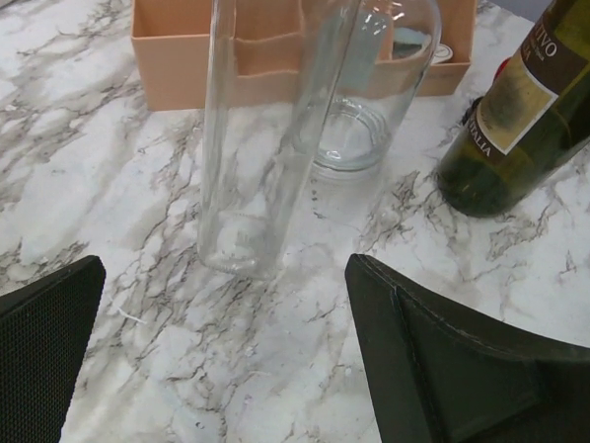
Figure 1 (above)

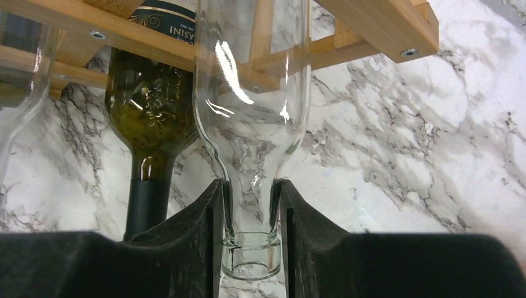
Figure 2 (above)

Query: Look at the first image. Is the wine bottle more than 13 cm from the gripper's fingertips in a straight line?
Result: yes
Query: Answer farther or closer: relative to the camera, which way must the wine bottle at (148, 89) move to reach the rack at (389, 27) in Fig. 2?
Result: closer
